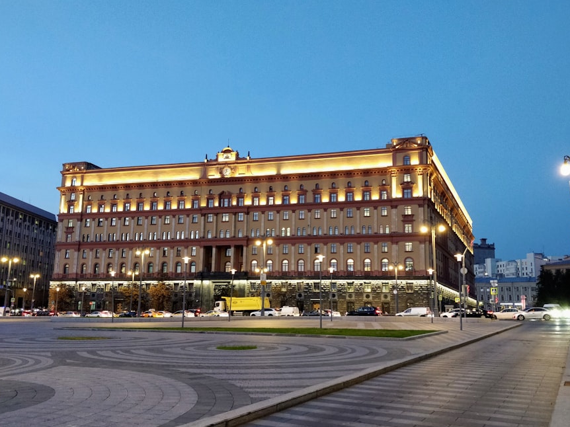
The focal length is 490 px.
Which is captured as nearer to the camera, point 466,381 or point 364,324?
point 466,381

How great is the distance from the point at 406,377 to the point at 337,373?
6.14 feet

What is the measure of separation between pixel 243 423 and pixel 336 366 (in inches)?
288

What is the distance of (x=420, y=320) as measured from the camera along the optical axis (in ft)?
159

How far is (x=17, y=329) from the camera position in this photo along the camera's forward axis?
35.2m

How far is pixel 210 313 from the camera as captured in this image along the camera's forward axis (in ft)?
253

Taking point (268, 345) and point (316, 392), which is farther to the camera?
point (268, 345)

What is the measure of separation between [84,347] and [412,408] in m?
15.9

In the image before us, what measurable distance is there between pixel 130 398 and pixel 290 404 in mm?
3204

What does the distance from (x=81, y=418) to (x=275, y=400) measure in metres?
3.37

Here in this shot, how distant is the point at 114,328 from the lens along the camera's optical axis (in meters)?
34.9

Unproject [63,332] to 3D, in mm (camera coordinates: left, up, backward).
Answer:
(14490, -7823, -31996)

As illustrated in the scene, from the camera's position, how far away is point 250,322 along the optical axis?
154 ft

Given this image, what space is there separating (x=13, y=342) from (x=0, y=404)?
53.8 feet

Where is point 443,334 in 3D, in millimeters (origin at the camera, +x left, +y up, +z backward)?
(-9766, -7470, -30306)

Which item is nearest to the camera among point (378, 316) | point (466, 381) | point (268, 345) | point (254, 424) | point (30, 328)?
point (254, 424)

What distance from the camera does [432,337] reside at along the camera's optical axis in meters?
27.3

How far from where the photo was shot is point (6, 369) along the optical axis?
45.3 feet

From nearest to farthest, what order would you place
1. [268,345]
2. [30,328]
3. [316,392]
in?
[316,392] < [268,345] < [30,328]

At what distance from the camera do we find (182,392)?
10448 mm

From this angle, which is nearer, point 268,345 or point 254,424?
point 254,424

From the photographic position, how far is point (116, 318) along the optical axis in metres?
65.7

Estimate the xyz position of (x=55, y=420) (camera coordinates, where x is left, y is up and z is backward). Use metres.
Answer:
(3.63, -3.29, -7.73)
